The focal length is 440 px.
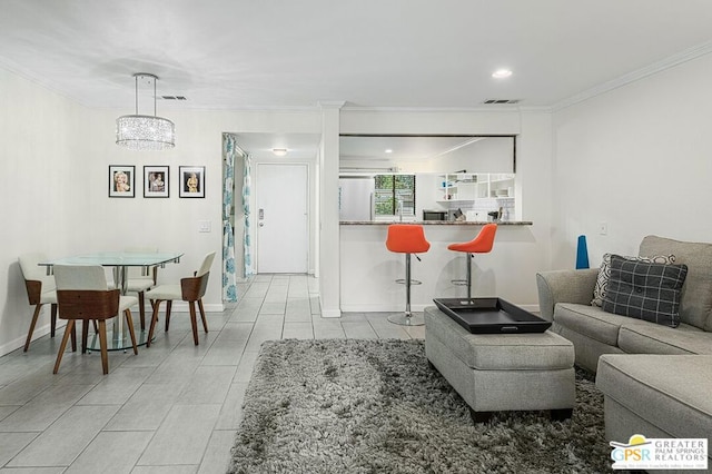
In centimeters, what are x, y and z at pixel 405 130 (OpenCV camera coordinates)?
(60, -128, 524)

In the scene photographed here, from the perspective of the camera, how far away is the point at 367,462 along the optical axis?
78.6 inches

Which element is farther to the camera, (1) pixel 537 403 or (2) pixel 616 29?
(2) pixel 616 29

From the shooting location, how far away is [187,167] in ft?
16.9

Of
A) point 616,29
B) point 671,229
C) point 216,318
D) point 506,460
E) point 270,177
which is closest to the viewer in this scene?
point 506,460

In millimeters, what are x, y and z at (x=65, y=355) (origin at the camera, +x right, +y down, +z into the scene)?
(-2420, 985, 3623)

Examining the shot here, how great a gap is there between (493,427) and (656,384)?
2.72ft

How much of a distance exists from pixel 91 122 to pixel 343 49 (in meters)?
3.37

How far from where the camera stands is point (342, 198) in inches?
213

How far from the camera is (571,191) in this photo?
487cm

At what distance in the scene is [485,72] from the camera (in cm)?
393

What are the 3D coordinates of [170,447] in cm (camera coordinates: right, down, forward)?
(-93, 106, 220)

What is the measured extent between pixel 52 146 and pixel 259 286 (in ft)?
11.6

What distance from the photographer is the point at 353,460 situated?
6.62 ft

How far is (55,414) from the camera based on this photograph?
8.35 ft

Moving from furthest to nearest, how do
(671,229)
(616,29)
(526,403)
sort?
(671,229) > (616,29) > (526,403)

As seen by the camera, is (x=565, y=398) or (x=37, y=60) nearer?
(x=565, y=398)

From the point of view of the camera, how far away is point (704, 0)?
259 centimetres

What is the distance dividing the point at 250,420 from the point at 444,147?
3992mm

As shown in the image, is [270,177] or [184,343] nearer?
[184,343]

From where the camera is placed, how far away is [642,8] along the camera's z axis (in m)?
2.69

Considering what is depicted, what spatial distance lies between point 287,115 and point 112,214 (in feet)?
7.72

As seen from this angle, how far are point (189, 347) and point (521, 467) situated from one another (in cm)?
292
